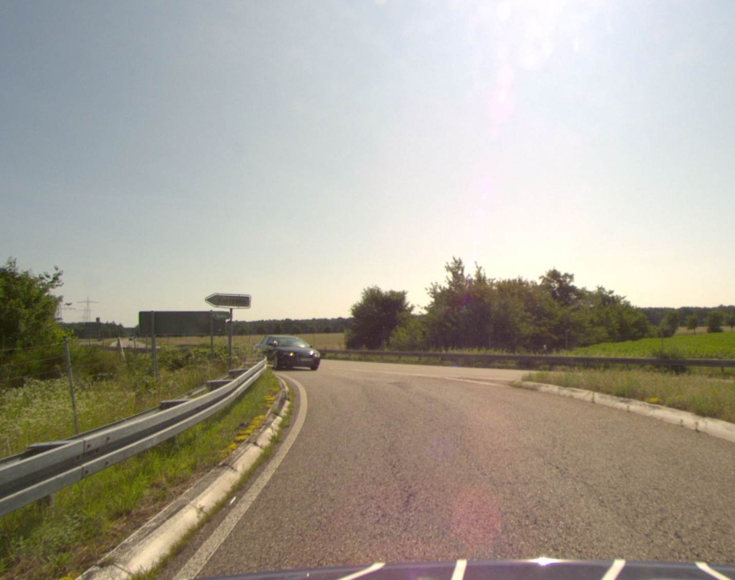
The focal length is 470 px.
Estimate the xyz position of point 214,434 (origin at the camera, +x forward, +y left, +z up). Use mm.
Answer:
(6968, 2038, -2035)

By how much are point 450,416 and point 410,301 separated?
141ft

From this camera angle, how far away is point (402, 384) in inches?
544

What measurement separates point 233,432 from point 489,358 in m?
20.7

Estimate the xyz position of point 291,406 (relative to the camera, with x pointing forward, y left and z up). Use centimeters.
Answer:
(987, 144, -238)

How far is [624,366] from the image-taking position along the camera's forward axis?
65.1 feet

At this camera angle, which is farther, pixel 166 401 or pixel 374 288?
pixel 374 288

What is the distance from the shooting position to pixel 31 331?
19.9m

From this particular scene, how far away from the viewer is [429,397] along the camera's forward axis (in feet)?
34.7

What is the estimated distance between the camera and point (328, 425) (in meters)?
8.05

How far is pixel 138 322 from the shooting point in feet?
54.7

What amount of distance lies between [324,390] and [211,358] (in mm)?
7903

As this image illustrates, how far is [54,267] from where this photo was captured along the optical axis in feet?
98.8

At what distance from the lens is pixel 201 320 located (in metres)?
17.2

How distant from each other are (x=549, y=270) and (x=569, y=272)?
2.25m

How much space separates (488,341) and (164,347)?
69.7 feet

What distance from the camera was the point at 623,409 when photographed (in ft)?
23.9

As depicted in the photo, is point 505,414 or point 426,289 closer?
point 505,414

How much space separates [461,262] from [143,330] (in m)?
29.3

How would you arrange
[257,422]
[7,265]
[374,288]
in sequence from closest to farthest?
1. [257,422]
2. [7,265]
3. [374,288]

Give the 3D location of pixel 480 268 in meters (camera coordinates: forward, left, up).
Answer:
(40.13, -10.23, 1.92)

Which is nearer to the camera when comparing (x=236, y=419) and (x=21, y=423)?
(x=236, y=419)

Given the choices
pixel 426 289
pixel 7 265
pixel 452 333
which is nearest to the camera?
pixel 7 265
